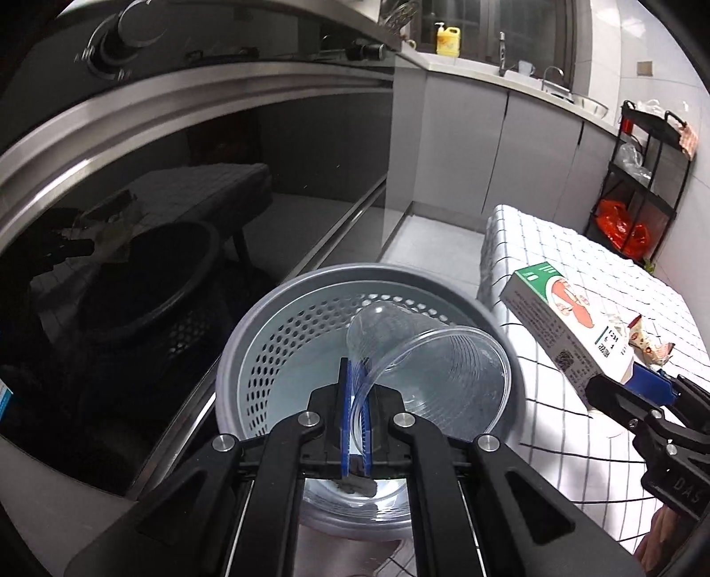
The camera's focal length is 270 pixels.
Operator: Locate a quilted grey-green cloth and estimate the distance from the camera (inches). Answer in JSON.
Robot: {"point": null, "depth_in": null}
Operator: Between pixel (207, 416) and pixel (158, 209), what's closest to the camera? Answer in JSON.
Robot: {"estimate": "pixel (158, 209)"}
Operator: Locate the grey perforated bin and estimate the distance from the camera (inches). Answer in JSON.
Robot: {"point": [275, 337], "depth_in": 11.0}
